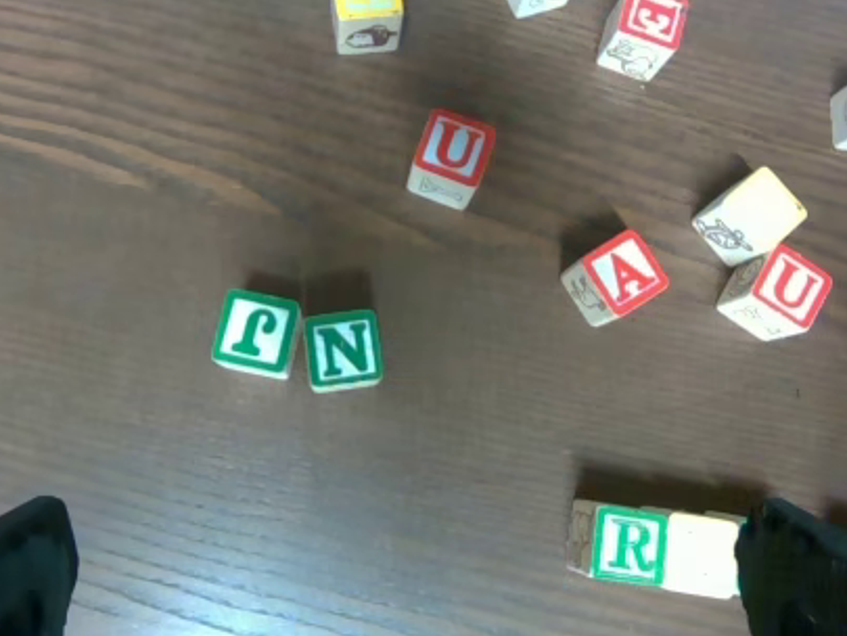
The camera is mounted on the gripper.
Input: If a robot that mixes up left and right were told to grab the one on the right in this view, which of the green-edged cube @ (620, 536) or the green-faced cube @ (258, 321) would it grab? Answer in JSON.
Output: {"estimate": "the green-faced cube"}
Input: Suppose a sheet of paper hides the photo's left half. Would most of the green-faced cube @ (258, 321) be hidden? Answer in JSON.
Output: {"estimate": "yes"}
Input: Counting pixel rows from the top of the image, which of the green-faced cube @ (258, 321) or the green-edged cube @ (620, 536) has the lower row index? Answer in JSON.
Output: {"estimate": "the green-faced cube"}
